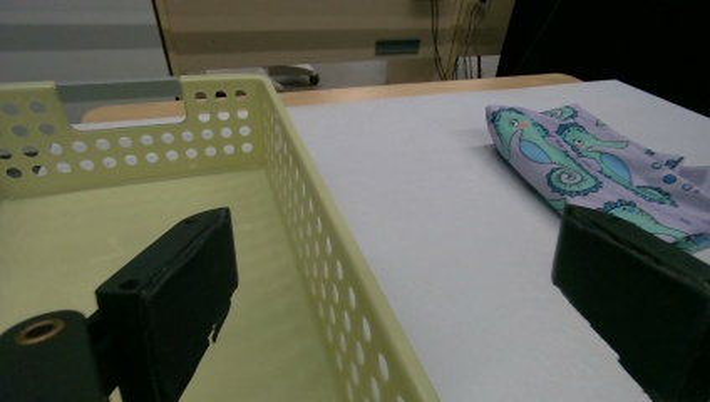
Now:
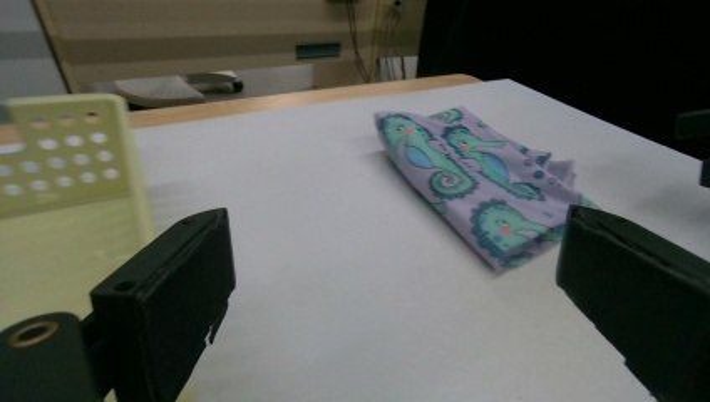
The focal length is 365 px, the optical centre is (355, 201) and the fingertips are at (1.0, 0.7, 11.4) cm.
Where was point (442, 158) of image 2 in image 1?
[560, 154]
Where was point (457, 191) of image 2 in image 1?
[580, 189]
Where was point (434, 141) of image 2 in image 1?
[550, 137]
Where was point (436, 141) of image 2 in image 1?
[552, 137]
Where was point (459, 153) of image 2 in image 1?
[577, 151]
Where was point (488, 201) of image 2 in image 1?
[614, 202]
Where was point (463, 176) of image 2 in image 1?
[584, 174]
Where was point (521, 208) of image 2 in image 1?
[653, 212]
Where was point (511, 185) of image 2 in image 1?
[636, 187]
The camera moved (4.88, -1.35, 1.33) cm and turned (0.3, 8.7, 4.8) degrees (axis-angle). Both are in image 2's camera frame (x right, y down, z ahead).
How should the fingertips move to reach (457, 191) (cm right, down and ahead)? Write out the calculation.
In image 1: (580, 189)
Lens distortion: small
Without the rotation = (580, 189) rotated by (-0.3, -8.7, -4.8) degrees = (508, 177)
Disparity in x = 508 - 457 = 51 px
Pixels from centre = 508 - 355 = 153 px
Depth = (focal length * move right - pixels from centre * move ahead) / disparity = (365 * 4.88 - 153 * 1.33) / 51 = (1781.2 - 203.49) / 51 = 1577.71 / 51 = 30.9 cm
Right of the camera = (x - centre x) * depth / focal length = (457 - 355) * 30.9 / 365 = 8.6 cm
Down from the camera = (y - centre y) * depth / focal length = (191 - 201) * 30.9 / 365 = -0.8 cm
Offset = (right, down, depth) - fingertips = (8.6, -0.8, 30.9) - (1.0, 0.7, 11.4) = (7.6, -1.5, 19.5) cm
Between the fingers? no
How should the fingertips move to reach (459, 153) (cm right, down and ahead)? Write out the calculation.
In image 1: (577, 151)
Lens distortion: small
Without the rotation = (577, 151) rotated by (-0.3, -8.7, -4.8) degrees = (503, 142)
Disparity in x = 503 - 459 = 44 px
Pixels from centre = 503 - 355 = 148 px
Depth = (focal length * move right - pixels from centre * move ahead) / disparity = (365 * 4.88 - 148 * 1.33) / 44 = (1781.2 - 196.84) / 44 = 1584.36 / 44 = 36.0 cm
Right of the camera = (x - centre x) * depth / focal length = (459 - 355) * 36.0 / 365 = 10.3 cm
Down from the camera = (y - centre y) * depth / focal length = (153 - 201) * 36.0 / 365 = -4.7 cm
Offset = (right, down, depth) - fingertips = (10.3, -4.7, 36.0) - (1.0, 0.7, 11.4) = (9.3, -5.4, 24.6) cm
Between the fingers? no
